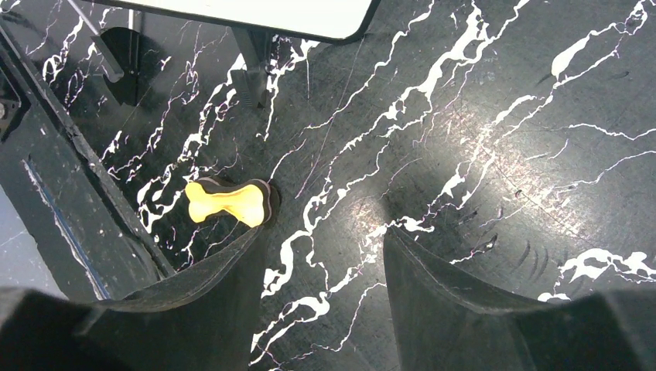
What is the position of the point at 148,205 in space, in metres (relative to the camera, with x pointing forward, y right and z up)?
(0.329, -0.177, -0.017)

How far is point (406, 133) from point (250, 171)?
0.436 feet

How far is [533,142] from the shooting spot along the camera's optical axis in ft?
0.684

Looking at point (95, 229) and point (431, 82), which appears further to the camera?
point (95, 229)

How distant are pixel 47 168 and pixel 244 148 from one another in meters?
0.275

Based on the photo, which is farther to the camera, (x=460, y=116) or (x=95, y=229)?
(x=95, y=229)

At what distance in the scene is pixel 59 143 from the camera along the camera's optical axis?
0.378 m

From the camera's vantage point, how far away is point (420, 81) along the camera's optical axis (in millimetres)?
232

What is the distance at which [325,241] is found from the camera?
262mm

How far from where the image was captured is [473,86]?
220mm

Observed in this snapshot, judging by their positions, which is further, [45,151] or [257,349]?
[45,151]

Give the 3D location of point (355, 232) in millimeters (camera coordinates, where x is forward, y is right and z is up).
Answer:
(253, 20, -33)

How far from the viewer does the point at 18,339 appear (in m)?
0.035

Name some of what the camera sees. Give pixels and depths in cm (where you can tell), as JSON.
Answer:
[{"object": "board", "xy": [294, 14]}, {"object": "yellow bone-shaped eraser", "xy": [226, 203], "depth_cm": 26.3}]

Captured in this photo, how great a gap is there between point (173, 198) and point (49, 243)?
199 millimetres

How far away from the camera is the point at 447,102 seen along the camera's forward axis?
0.226m

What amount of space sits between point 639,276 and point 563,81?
0.399 ft

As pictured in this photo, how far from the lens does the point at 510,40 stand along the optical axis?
0.693ft
